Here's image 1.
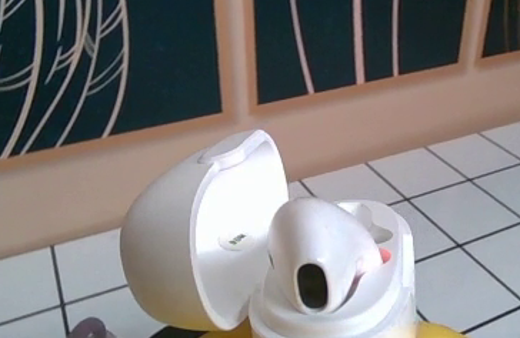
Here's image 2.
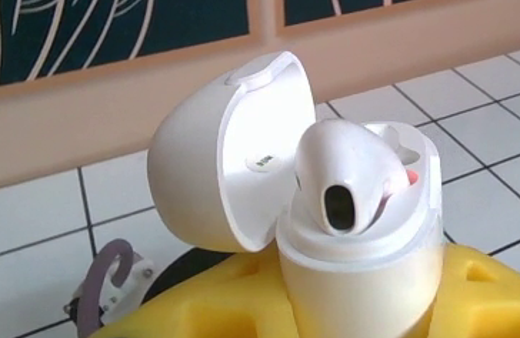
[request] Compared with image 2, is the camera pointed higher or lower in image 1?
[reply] Higher
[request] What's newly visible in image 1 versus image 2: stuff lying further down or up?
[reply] Up
